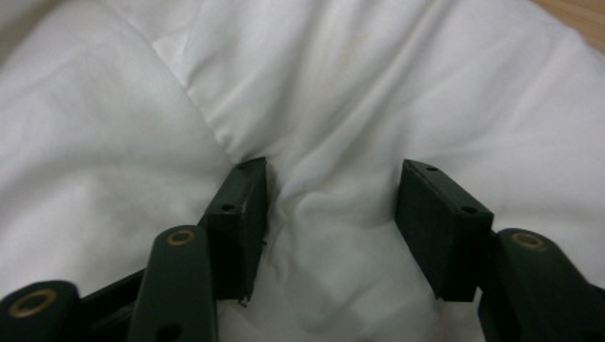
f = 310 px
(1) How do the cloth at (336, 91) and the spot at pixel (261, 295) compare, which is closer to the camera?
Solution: the spot at pixel (261, 295)
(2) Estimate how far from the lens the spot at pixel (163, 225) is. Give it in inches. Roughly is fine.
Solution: about 4 inches
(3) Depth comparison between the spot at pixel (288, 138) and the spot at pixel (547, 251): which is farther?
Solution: the spot at pixel (288, 138)
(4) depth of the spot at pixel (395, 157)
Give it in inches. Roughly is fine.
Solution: about 5 inches
